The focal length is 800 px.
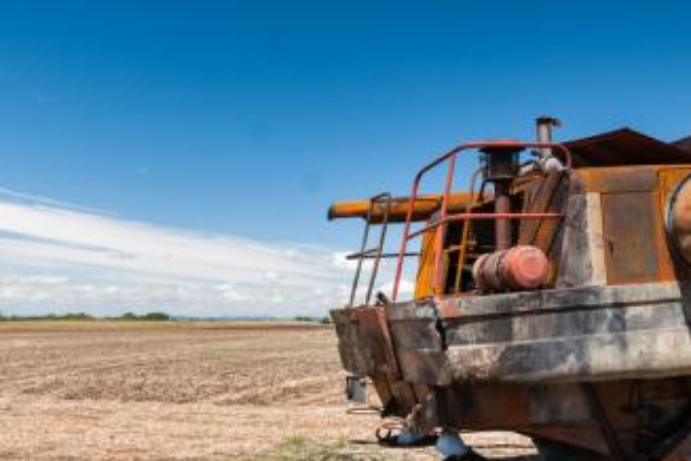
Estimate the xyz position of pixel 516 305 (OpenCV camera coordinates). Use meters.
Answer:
(1.18, 0.53, 5.54)

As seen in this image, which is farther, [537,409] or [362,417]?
[362,417]

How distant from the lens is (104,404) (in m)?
16.2

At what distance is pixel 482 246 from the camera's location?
7105 millimetres

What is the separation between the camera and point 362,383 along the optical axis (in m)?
7.36

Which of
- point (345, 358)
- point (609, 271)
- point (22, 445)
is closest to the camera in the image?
point (609, 271)

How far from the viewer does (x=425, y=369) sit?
5.67 meters

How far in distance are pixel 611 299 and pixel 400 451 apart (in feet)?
17.9

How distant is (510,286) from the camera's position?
559 centimetres

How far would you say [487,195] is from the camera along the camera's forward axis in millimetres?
7233

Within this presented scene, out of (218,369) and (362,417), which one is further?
(218,369)

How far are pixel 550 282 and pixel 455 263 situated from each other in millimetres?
1504

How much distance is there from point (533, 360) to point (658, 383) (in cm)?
130

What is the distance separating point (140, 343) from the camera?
47058 millimetres

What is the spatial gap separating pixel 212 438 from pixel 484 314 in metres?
7.25

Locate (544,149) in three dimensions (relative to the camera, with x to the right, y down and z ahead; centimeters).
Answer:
(151, -60, 622)

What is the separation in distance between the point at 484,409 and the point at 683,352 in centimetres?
149

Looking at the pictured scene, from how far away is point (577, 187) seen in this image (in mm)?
5926

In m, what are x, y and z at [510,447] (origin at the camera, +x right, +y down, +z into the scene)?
(2.21, 2.93, 10.57)

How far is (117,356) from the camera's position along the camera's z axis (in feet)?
107

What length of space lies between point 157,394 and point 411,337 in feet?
44.3

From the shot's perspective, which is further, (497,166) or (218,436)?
(218,436)

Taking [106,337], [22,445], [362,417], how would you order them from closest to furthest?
[22,445] < [362,417] < [106,337]
